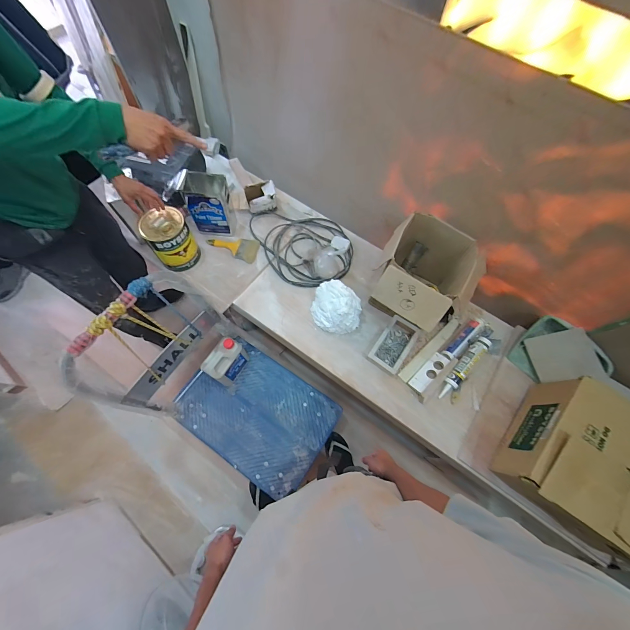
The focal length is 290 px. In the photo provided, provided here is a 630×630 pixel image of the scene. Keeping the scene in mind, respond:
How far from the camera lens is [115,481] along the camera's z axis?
1.30m

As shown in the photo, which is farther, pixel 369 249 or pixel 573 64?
pixel 369 249

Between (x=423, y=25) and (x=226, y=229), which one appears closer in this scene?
(x=423, y=25)

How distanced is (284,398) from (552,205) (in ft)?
4.10

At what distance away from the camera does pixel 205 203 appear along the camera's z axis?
3.560 ft

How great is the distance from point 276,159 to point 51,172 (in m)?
0.92

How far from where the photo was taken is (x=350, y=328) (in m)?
1.10

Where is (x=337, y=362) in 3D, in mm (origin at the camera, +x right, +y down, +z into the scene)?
(84, 181, 1094)

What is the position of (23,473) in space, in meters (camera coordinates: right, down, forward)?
(-1.418, 0.770, 1.387)

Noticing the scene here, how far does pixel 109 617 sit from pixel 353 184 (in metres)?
1.66

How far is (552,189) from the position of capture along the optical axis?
791 mm

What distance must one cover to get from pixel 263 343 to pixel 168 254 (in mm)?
753

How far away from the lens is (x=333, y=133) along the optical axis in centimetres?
113.8

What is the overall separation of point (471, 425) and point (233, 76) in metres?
1.71

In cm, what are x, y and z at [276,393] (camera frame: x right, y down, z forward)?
(-18.8, 38.0, 137.9)

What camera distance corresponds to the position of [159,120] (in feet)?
1.90

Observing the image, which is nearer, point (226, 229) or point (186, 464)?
point (226, 229)

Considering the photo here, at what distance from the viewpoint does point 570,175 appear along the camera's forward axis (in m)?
0.74

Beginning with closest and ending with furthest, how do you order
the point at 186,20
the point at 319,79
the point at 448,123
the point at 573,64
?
the point at 573,64
the point at 448,123
the point at 319,79
the point at 186,20

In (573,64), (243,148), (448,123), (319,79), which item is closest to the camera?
(573,64)

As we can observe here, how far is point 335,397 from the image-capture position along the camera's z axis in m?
1.52

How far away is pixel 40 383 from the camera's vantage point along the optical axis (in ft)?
4.91

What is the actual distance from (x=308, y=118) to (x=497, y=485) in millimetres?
1505
